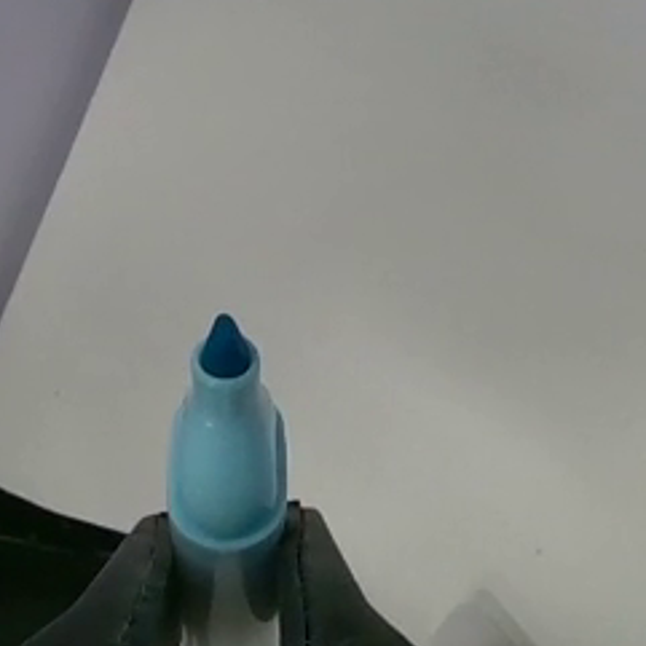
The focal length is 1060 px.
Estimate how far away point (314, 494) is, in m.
0.415
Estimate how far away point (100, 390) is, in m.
0.558
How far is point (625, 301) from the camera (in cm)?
32.7
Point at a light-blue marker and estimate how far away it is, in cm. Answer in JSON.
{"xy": [229, 430], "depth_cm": 12.0}
